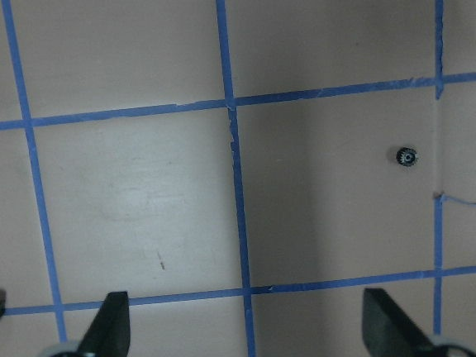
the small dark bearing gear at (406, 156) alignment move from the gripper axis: 211 millimeters to the right, then 31 millimeters up.
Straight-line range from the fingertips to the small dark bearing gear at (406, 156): 358 millimeters.
